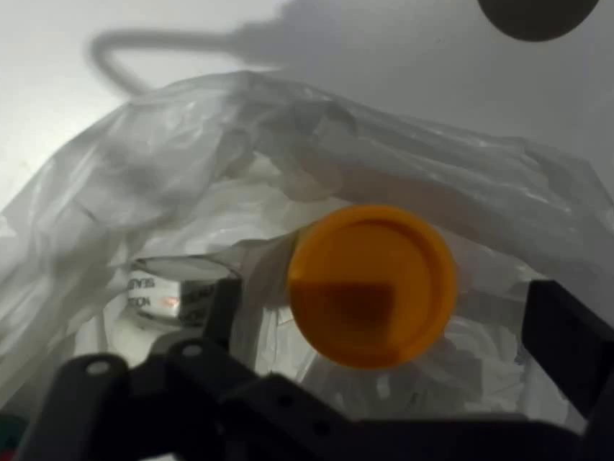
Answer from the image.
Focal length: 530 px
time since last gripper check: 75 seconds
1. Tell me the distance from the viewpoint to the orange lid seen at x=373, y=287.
161 mm.
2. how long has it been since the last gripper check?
75 seconds
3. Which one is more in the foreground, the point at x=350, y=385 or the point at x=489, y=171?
The point at x=489, y=171.
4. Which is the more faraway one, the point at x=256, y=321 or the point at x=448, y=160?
The point at x=256, y=321.
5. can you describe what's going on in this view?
a dark gripper is reaching over a crumpled, see-through plastic bag on a white surface. inside the bag there's a round orange item near the middle and a silvery wrapped thing with printed text to its left. a shadow falls across the surface at the top, and part of a dark round shape shows in the top right.
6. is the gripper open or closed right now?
it looks open, with a wide gap between its dark fingers.
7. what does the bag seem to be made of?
it seems to be thin, translucent plastic.
